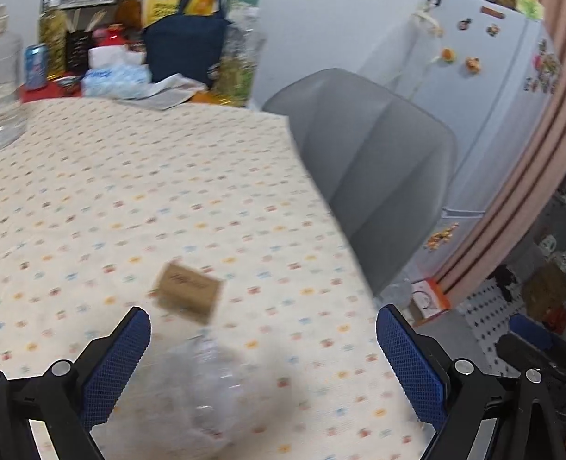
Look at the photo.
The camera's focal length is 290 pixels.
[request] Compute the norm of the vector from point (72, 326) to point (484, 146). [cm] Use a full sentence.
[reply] The distance from point (72, 326) to point (484, 146) is 111.9 centimetres.
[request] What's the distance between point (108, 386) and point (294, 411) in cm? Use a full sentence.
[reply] Between point (108, 386) and point (294, 411), the distance is 15.4 centimetres.
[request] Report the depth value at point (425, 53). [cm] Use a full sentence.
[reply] The photo places point (425, 53) at a depth of 89.9 centimetres.
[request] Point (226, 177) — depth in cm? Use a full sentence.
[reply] The distance from the camera to point (226, 177) comes out to 36.5 centimetres.
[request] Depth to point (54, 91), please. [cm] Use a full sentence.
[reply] The estimated depth of point (54, 91) from the camera is 43.4 centimetres.
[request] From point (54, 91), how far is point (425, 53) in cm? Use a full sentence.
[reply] The actual distance between point (54, 91) and point (425, 53) is close to 127.1 centimetres.
